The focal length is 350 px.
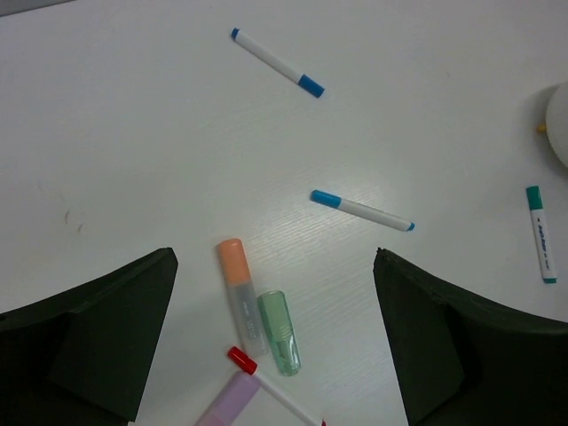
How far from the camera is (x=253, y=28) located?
40.2 cm

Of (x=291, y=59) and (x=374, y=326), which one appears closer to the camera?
(x=374, y=326)

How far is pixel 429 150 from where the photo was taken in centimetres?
42.3

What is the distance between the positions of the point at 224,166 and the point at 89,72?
0.555 feet

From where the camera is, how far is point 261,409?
13.41 inches

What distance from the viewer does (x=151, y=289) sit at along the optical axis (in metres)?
0.125

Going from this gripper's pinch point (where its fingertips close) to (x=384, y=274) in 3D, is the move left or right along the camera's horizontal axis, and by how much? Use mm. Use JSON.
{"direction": "right", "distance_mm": 44}

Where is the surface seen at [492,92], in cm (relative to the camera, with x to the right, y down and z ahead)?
(27.1, -16.0, 45.6)

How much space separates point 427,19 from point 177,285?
1.481ft

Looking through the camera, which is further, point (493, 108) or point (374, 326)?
point (493, 108)

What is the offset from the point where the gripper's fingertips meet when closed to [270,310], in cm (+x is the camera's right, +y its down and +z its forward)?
(-1.0, 7.8, 19.9)

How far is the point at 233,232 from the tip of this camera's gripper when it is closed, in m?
0.218

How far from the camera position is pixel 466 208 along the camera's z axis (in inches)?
16.60

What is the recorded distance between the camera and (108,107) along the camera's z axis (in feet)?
1.168

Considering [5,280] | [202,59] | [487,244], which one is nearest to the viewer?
[5,280]

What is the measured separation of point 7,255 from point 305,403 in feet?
1.045

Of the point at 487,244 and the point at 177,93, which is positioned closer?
the point at 177,93

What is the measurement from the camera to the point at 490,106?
1.482 feet

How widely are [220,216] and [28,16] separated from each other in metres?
0.284

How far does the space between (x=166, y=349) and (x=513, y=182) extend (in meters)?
0.453

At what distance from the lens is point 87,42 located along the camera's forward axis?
36.2 centimetres

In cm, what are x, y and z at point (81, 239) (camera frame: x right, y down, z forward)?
(-19.8, 2.5, 33.2)

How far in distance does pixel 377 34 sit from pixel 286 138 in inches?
7.42

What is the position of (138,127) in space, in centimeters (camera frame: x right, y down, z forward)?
(-15.5, -8.9, 35.9)

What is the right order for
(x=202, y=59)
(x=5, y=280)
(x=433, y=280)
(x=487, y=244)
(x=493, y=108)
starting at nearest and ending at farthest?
(x=433, y=280), (x=5, y=280), (x=202, y=59), (x=487, y=244), (x=493, y=108)

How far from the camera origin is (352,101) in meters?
0.413

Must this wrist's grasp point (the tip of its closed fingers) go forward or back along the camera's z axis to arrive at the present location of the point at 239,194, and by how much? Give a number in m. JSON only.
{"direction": "forward", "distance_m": 0.220}
